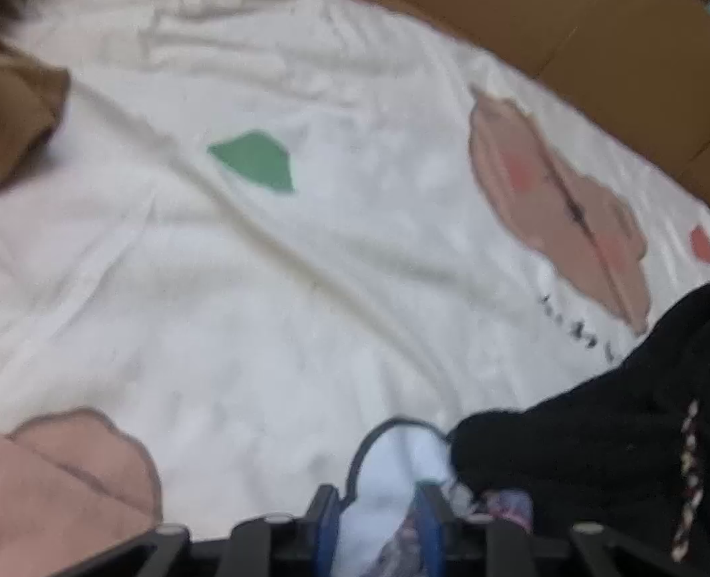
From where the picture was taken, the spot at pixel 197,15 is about 0.285 m away.
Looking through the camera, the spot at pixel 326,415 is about 0.179 m away.
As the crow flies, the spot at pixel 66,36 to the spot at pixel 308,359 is 0.241 m.
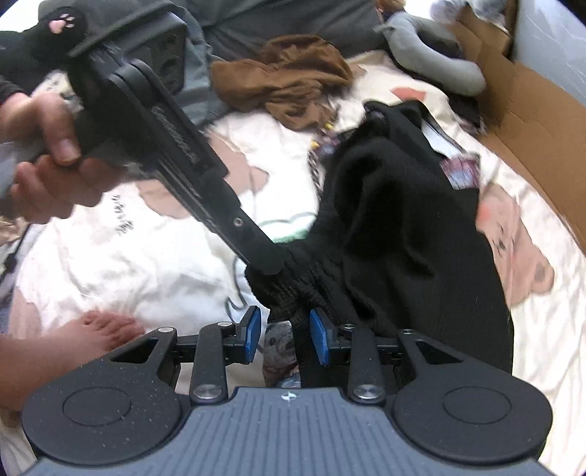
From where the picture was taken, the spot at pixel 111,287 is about 0.265 m away.
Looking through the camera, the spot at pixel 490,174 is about 0.348 m away.
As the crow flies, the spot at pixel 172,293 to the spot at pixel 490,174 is 0.489 m.
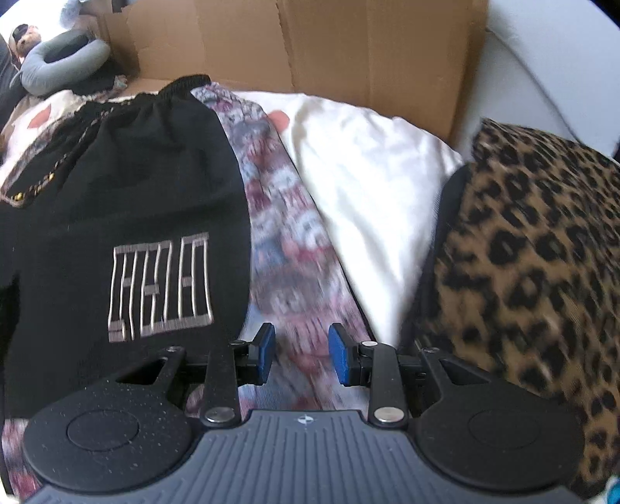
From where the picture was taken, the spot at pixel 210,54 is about 0.367 m away.
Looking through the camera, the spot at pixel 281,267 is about 0.194 m away.
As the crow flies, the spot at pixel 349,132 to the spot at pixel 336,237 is 0.137 m.
